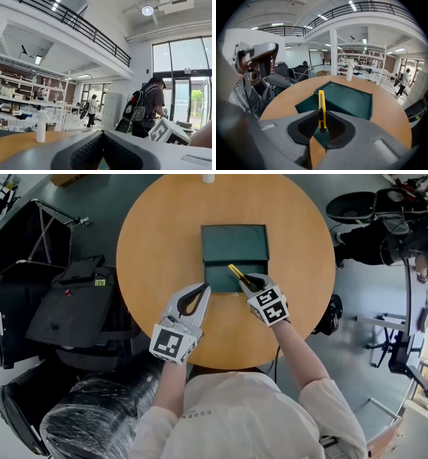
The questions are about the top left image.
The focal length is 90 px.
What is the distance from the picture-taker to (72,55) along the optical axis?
3.31 meters

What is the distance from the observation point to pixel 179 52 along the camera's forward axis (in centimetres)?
358.2

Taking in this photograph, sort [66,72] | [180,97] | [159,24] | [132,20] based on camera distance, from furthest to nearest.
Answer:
[66,72] → [132,20] → [159,24] → [180,97]

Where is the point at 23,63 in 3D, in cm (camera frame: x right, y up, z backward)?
(-193.8, 51.4, -162.0)

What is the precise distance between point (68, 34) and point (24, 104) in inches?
236.26

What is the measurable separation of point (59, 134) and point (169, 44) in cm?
558.8

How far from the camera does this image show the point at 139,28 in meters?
4.70

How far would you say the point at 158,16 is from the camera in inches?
149.45

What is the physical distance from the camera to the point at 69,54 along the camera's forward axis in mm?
3210

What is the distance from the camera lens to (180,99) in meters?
3.25

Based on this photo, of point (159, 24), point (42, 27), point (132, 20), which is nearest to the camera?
point (42, 27)

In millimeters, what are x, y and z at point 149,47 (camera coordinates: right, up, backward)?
(2362, 2045, -4492)

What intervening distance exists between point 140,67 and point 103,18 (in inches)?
120.02

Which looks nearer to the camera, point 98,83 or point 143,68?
point 143,68

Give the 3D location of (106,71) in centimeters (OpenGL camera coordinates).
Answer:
(1.7, 71.3, -472.5)

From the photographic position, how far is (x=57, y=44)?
7.874 ft

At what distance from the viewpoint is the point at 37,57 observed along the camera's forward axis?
275.4cm

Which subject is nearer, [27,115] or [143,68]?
[27,115]

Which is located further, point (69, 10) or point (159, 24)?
point (159, 24)

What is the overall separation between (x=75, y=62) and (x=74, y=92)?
113.34 inches

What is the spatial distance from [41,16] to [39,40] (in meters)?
1.09

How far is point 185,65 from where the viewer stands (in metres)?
3.31

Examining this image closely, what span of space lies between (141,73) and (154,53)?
55.39 inches
